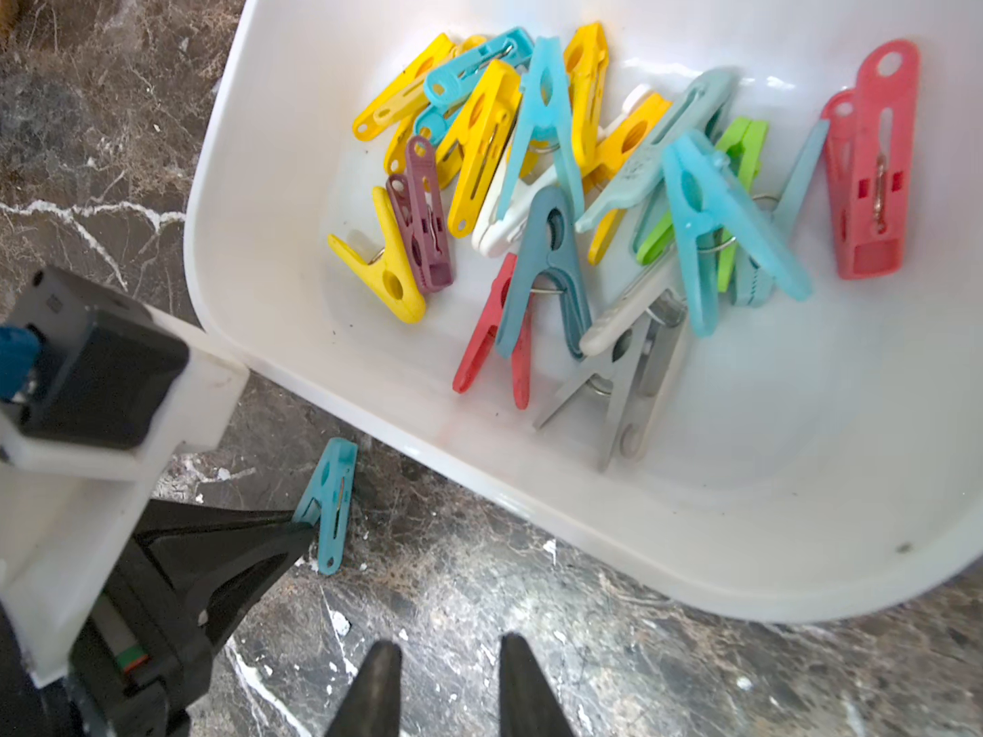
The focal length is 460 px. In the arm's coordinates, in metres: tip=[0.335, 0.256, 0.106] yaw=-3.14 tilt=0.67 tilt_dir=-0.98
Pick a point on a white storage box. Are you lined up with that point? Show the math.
White storage box: at (857, 436)
Spot straight below the gripper: (544, 562)
Gap right in the picture ≈ 0.096 m
Gap up in the picture ≈ 0.046 m
Picture right, in the arm's axes = (cos(yaw), sin(yaw)) = (cos(-3.14), sin(-3.14)) = (-1.000, -0.002)
Picture up, in the arm's axes = (-sin(yaw), cos(yaw)) = (0.002, -1.000)
Move = gap right × picture right + gap up × picture up = 0.096 × (-1.000, -0.002) + 0.046 × (0.002, -1.000) = (-0.096, -0.046) m
New position = tip + move = (0.335, 0.256) + (-0.096, -0.046) = (0.239, 0.210) m
Length of the move = √((-0.096)² + (-0.046)²) = 0.106 m
Lined up (within 0.02 m)? 0.106 ≥ 0.02, so no
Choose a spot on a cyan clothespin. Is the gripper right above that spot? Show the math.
Cyan clothespin: at (324, 504)
Spot straight below the gripper: (544, 562)
Gap right in the picture ≈ -0.097 m
Gap up in the picture ≈ 0.017 m
Picture right, in the arm's axes = (cos(yaw), sin(yaw)) = (cos(-3.14), sin(-3.14)) = (-1.000, -0.002)
Picture up, in the arm's axes = (-sin(yaw), cos(yaw)) = (0.002, -1.000)
Move = gap right × picture right + gap up × picture up = -0.097 × (-1.000, -0.002) + 0.017 × (0.002, -1.000) = (0.097, -0.017) m
New position = tip + move = (0.335, 0.256) + (0.097, -0.017) = (0.432, 0.239) m
Length of the move = √(0.097² + (-0.017)²) = 0.098 m
Lined up (within 0.02 m)? 0.098 ≥ 0.02, so no
